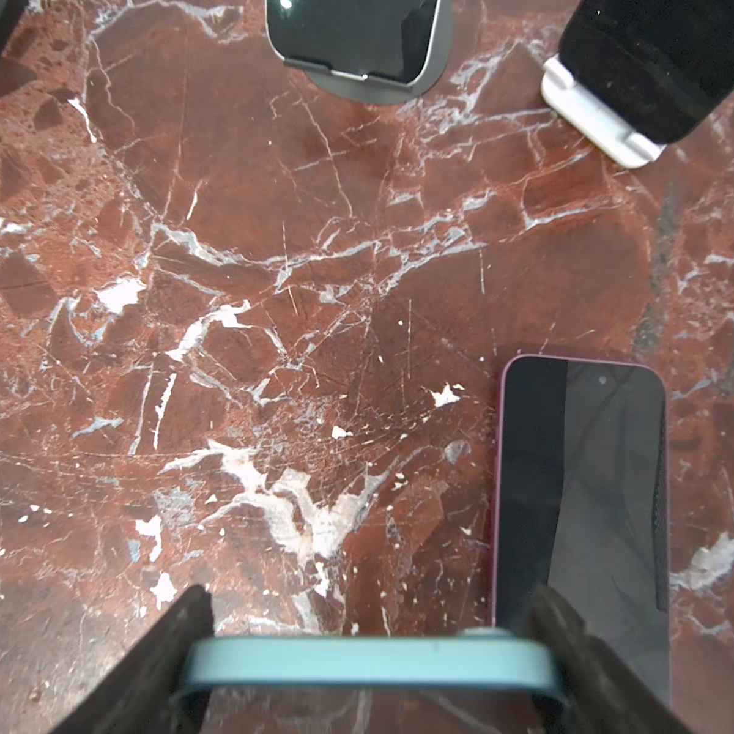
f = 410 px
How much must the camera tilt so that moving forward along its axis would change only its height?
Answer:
Roughly 11°
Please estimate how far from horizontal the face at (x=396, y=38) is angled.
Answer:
Roughly 57°
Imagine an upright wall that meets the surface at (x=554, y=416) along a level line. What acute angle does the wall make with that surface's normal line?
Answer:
Roughly 2°
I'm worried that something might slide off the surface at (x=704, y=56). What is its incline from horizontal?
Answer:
Roughly 67°
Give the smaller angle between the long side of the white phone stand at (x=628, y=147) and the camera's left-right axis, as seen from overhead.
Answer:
Roughly 43°
